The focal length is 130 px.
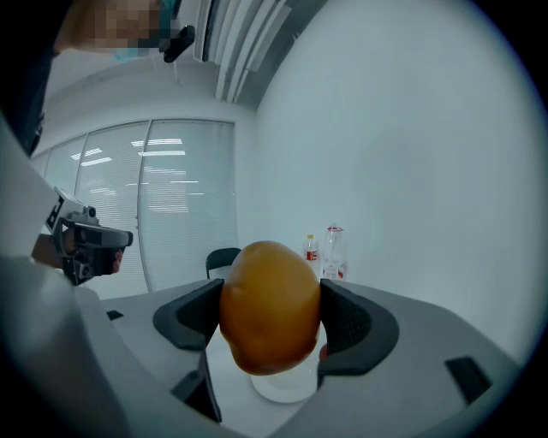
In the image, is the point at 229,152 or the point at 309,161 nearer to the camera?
the point at 309,161

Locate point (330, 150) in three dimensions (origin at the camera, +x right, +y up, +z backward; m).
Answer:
(0.266, 0.313, -0.535)

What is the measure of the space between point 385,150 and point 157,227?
1.808 metres

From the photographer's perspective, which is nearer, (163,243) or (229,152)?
(163,243)

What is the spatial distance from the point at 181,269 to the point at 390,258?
1684 millimetres

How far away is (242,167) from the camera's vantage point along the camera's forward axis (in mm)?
1478

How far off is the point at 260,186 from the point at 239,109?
4.043 feet

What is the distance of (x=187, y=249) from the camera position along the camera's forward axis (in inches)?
48.12

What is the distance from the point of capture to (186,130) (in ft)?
3.977

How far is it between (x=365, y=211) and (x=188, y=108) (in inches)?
84.38

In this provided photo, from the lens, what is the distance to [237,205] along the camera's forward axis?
1.446 meters

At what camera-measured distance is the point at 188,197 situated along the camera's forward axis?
49.06 inches

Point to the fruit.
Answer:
(269,308)

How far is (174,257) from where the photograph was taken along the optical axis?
45.46 inches

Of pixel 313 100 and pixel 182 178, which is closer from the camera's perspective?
pixel 313 100

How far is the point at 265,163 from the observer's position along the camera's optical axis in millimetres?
1256

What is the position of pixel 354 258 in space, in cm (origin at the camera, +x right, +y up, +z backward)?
(32.3, -16.8, -46.1)

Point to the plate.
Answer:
(287, 390)

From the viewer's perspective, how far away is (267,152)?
121.4 centimetres
